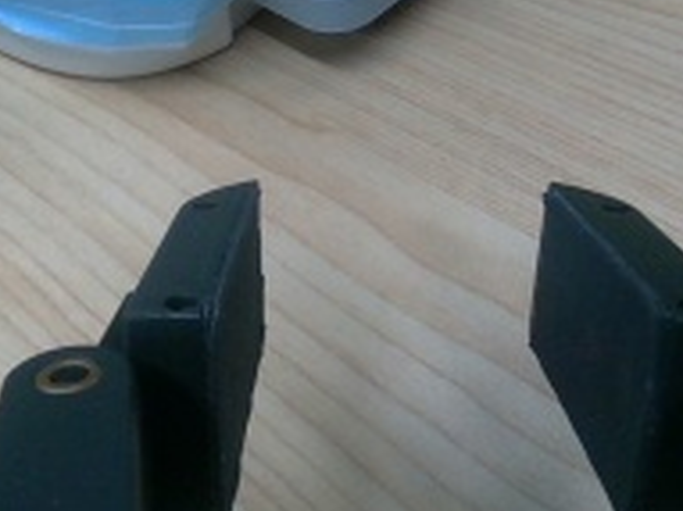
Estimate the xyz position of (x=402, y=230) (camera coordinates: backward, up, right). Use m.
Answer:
(-0.174, 0.006, 0.013)

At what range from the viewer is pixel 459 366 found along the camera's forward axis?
15.6 cm

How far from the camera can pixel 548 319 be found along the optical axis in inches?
4.11

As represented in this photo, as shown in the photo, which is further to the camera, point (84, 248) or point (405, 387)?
point (84, 248)

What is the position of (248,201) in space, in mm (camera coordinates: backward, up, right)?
(-105, 7, -13)

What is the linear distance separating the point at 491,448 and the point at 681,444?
7.2cm

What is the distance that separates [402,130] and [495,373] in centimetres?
6.6

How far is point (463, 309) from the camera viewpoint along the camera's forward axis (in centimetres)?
16.2

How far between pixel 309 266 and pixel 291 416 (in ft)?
0.112

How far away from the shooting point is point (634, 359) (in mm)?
78

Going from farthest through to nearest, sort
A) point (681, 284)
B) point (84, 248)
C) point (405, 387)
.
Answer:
point (84, 248) → point (405, 387) → point (681, 284)

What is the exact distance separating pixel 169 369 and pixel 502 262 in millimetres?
106

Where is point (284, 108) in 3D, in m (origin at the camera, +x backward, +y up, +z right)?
(-0.195, 0.037, -0.015)

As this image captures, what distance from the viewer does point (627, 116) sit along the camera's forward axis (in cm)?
18.8

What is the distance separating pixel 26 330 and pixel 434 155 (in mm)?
100

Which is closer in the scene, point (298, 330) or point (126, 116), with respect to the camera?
point (298, 330)

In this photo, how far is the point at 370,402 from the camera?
15.3 centimetres

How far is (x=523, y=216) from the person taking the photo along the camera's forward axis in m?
0.174

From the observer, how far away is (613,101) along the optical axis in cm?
19.1

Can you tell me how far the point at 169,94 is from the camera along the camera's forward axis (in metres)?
0.200

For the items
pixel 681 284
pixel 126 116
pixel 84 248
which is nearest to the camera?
pixel 681 284
